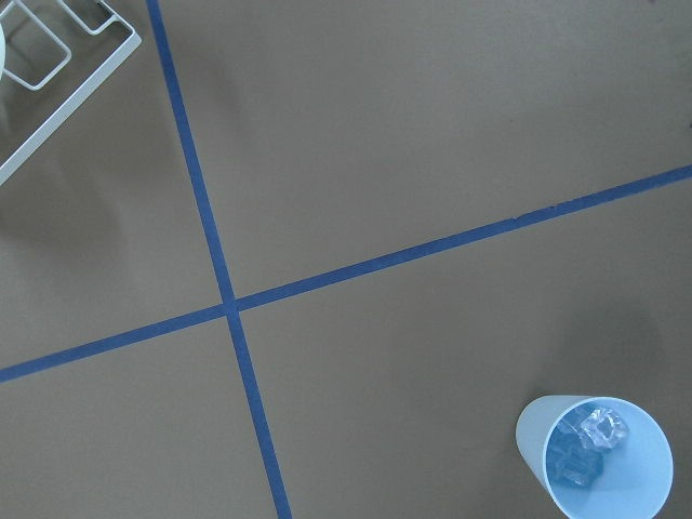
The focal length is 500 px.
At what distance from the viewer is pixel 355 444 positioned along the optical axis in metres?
0.377

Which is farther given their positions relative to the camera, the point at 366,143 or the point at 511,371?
the point at 366,143

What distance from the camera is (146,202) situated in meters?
0.405

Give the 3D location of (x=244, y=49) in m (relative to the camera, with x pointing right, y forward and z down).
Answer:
(-0.085, 0.421, -0.179)

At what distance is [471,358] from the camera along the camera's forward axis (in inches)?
15.11

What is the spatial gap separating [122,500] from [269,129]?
30.7cm

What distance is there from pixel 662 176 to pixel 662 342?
13.1 cm

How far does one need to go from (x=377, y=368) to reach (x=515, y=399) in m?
0.106

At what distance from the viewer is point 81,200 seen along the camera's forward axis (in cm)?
40.6

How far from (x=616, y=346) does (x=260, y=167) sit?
31.1 cm

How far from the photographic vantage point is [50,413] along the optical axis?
38.4cm

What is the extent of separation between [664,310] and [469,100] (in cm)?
22.4

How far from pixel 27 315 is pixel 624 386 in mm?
464

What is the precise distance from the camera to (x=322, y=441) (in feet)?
1.239

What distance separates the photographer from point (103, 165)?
409 mm

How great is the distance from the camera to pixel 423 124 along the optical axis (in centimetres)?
40.9

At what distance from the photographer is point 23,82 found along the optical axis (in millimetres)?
398

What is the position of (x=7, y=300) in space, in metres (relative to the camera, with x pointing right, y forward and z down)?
(-0.269, 0.396, 0.030)

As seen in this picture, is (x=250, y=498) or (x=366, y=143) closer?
(x=250, y=498)

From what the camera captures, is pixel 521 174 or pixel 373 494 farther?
pixel 521 174

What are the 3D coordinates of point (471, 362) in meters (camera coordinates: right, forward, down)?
(0.096, 0.383, 0.077)
